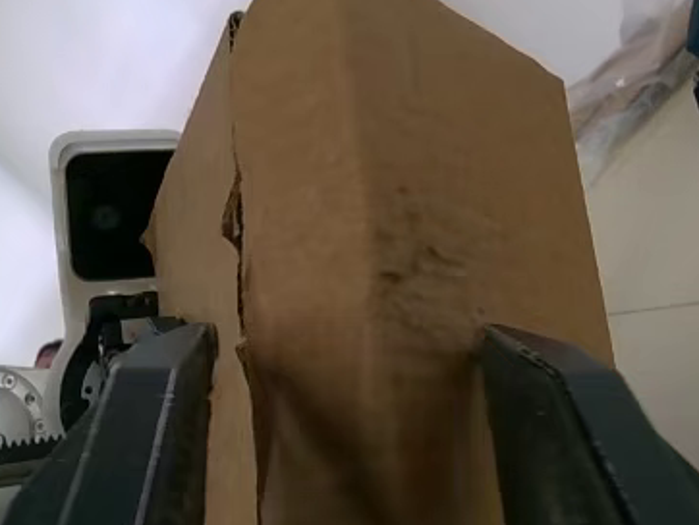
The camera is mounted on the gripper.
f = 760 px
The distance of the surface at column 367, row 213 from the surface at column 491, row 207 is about 2.6 centimeters.
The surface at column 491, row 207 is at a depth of 11.3 centimeters.
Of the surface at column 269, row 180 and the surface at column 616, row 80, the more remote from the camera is the surface at column 616, row 80.
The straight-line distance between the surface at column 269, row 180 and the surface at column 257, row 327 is 2.1 centimeters.
